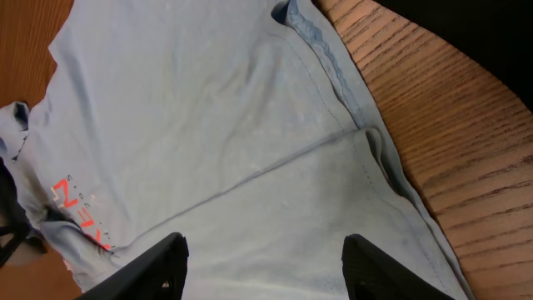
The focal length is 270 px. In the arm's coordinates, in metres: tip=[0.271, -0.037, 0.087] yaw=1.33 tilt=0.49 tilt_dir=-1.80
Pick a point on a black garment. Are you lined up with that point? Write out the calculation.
Black garment: at (485, 26)
Spot straight below the gripper: (336, 146)
Gap right in the picture ≈ 0.058 m
Gap up in the picture ≈ 0.072 m
Picture right, in the arm's axes = (cos(yaw), sin(yaw)) = (cos(1.33), sin(1.33)) = (0.238, 0.971)
Picture up, in the arm's axes = (-sin(yaw), cos(yaw)) = (-0.971, 0.238)
Move = gap right * picture right + gap up * picture up = 0.058 * (0.238, 0.971) + 0.072 * (-0.971, 0.238) = (-0.056, 0.073) m
Goal = tip + move = (0.271, -0.037) + (-0.056, 0.073) = (0.215, 0.036) m
Distance to move = sqrt((-0.056)^2 + 0.073^2) = 0.092 m
Lined up (within 0.02 m)? 0.092 >= 0.02, so no
